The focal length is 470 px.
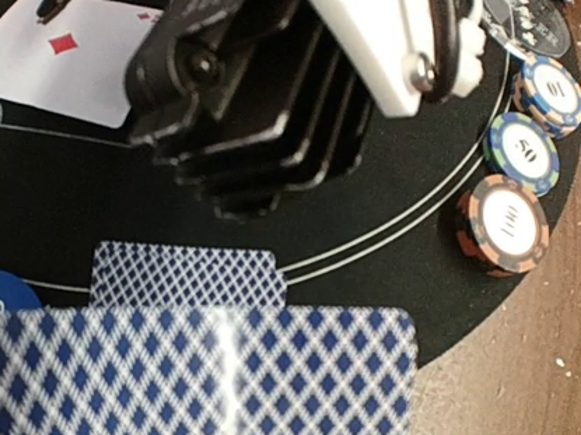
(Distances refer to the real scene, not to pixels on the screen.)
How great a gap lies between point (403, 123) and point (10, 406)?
0.590 ft

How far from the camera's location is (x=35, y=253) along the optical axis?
0.148 metres

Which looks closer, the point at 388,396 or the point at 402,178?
the point at 388,396

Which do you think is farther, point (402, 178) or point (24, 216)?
point (402, 178)

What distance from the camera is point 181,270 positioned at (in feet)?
0.507

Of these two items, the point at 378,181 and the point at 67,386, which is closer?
the point at 67,386

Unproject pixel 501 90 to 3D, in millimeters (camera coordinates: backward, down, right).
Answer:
(-212, -64, 104)

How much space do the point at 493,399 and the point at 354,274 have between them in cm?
7.6

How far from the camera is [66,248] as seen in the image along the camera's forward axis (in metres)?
0.151

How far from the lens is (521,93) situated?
204 mm

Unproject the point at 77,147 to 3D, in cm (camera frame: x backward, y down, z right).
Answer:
(-16.4, -2.8, -7.9)

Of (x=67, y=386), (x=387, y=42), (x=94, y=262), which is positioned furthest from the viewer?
(x=94, y=262)

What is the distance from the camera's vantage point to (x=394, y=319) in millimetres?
63

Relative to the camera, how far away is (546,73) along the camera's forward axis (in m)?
0.207

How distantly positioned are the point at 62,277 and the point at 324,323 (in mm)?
120

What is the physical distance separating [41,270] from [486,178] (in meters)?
0.170

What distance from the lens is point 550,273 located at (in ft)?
0.616

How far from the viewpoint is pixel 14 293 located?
0.454 feet

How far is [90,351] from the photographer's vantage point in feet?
0.157

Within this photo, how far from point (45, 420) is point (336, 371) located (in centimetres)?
3.7

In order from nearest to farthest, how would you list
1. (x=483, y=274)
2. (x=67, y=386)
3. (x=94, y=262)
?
(x=67, y=386)
(x=94, y=262)
(x=483, y=274)

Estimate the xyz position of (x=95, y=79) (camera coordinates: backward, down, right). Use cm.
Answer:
(-17.4, -5.8, -7.7)

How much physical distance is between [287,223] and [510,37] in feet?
0.538
